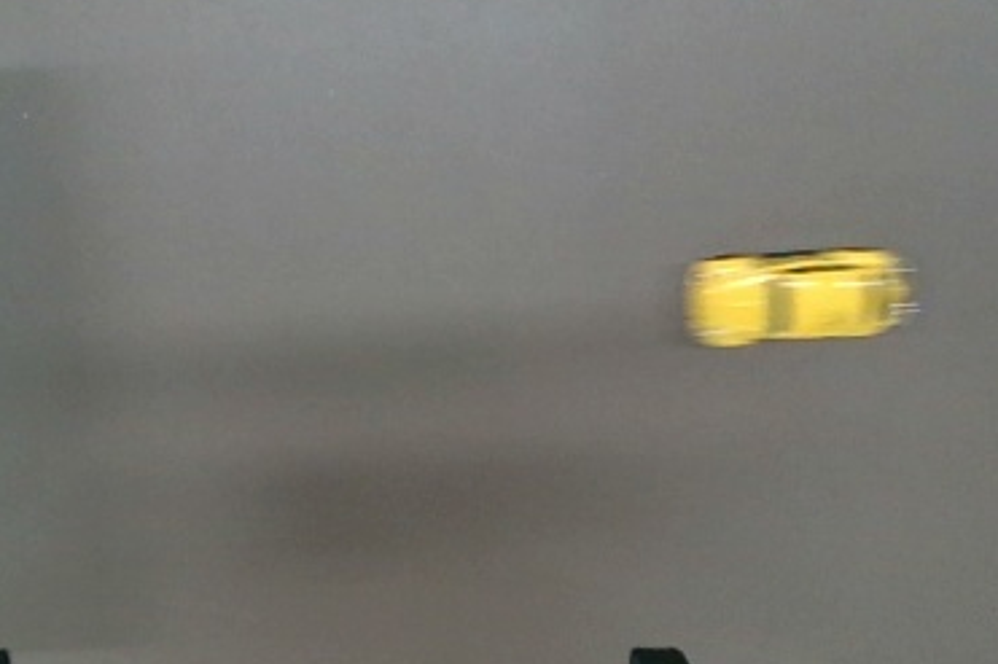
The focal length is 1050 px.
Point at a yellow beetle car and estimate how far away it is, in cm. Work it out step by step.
Pixel: (851, 288)
Edges: (688, 303), (911, 289)
Apparent size = √((911 − 688)² + (303 − 289)²) = 223 px
Physical size ≈ 11.9 cm
Distance = focal length × physical size / apparent size = 1050 × 11.9 / 223 = 56.0 cm
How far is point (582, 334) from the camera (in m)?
0.573
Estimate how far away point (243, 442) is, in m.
0.590
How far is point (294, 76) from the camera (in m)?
0.555
